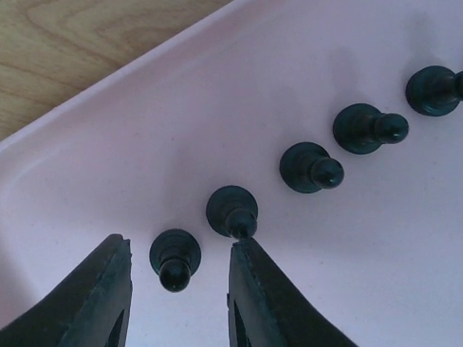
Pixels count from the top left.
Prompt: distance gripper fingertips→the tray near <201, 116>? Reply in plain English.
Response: The distance from the fingertips to the tray is 0.043 m.

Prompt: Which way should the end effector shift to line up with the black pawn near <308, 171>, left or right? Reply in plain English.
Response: Compared with the jaws, the black pawn near <308, 171> is off to the right.

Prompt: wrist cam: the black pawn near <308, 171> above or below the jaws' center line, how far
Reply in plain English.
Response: The tool-frame vertical offset from the gripper line to the black pawn near <308, 171> comes out to 0.016 m up.

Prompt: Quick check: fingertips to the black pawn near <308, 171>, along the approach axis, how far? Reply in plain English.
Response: Looking down the gripper's axis, the fingertips are behind the black pawn near <308, 171> by 0.017 m.

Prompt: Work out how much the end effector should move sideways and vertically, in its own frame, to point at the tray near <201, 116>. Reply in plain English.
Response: The sideways and vertical offset from the gripper's axis to the tray near <201, 116> is 0.005 m right and 0.024 m up.

